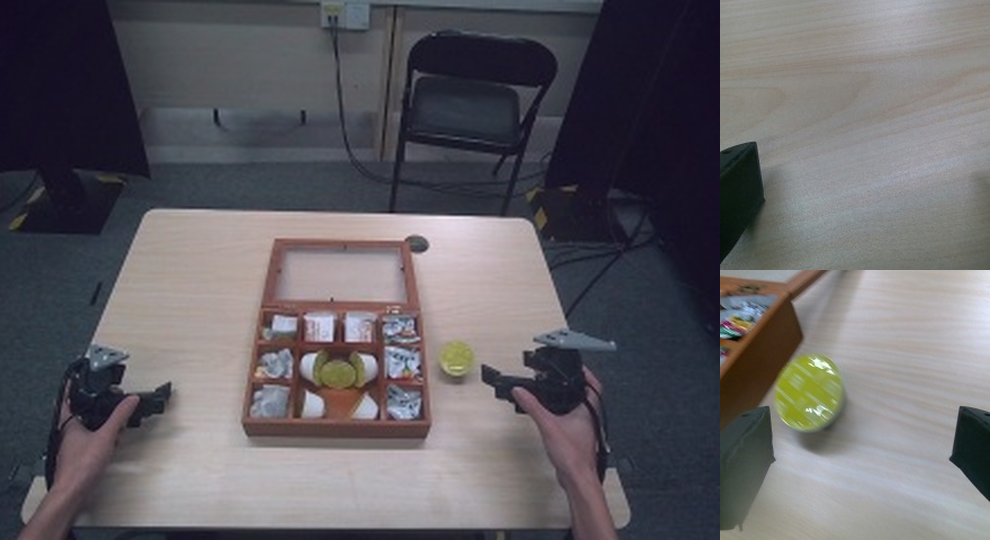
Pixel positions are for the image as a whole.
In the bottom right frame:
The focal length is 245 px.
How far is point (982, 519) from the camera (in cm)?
14.2
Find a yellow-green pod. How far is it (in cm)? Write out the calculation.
Pixel: (809, 391)
Endpoints: (774, 392), (844, 392)
Span in the image = 844 - 774 = 70 px
Real span ≈ 5.0 cm
Distance from the camera = focal length * real span / span in the image = 245 * 5.0 / 70 = 17.5 cm
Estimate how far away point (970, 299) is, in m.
0.24
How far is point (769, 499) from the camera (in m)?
0.17
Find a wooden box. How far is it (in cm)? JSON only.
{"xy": [744, 376], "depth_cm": 18.1}
